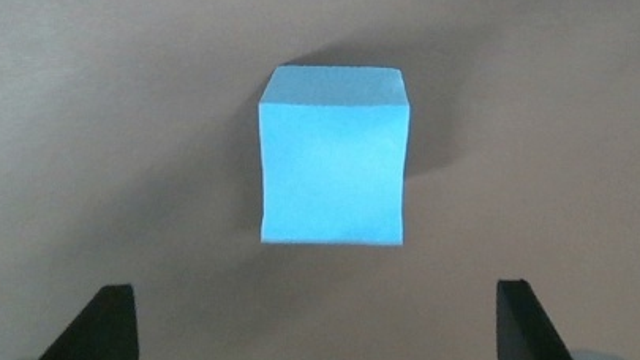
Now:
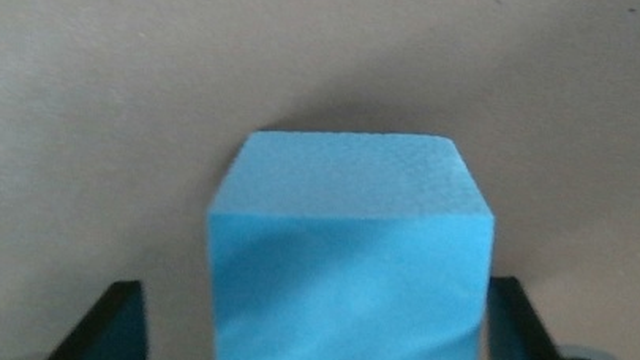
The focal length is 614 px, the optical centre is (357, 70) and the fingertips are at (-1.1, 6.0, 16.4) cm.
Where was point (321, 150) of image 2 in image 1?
[320, 76]
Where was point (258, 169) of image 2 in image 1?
[284, 85]
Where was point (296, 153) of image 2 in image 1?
[305, 77]
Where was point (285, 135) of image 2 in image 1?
[298, 67]
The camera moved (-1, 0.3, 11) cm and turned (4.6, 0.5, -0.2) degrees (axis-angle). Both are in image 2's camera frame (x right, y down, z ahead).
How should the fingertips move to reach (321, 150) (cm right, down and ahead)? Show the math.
Same point in image 1: (320, 76)
Lens distortion: small
With the camera's turn undone = (320, 76) rotated by (-4.6, -0.5, 0.2) degrees = (314, 125)
Parallax in y = 125 - 150 = -25 px
Pixels from centre = 125 - 70 = 55 px
Depth = (focal length * move down - pixels from centre * move ahead) / parallax = (614 * 0.3 - 55 * 11) / (-25) = (184.2 - 605) / (-25) = -420.8 / (-25) = 16.8 cm
Right of the camera = (x - centre x) * depth / focal length = (321 - 357) * 16.8 / 614 = -1.0 cm
Down from the camera = (y - centre y) * depth / focal length = (150 - 70) * 16.8 / 614 = 2.2 cm
Offset = (right, down, depth) - fingertips = (-1.0, 2.2, 16.8) - (-1.1, 6.0, 16.4) = (0.1, -3.8, 0.4) cm
Between the fingers? no
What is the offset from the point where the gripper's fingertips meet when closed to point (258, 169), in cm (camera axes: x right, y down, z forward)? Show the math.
Same point in image 1: (284, 85)
Lens distortion: small
With the camera's turn undone = (284, 85) rotated by (-4.6, -0.5, 0.2) degrees = (278, 134)
Parallax in y = 134 - 169 = -35 px
Pixels from centre = 134 - 70 = 64 px
Depth = (focal length * move down - pixels from centre * move ahead) / parallax = (614 * 0.3 - 64 * 11) / (-35) = (184.2 - 704) / (-35) = -519.8 / (-35) = 14.9 cm
Right of the camera = (x - centre x) * depth / focal length = (258 - 357) * 14.9 / 614 = -2.4 cm
Down from the camera = (y - centre y) * depth / focal length = (169 - 70) * 14.9 / 614 = 2.4 cm
Offset = (right, down, depth) - fingertips = (-2.4, 2.4, 14.9) - (-1.1, 6.0, 16.4) = (-1.3, -3.6, -1.5) cm
Between the fingers? no
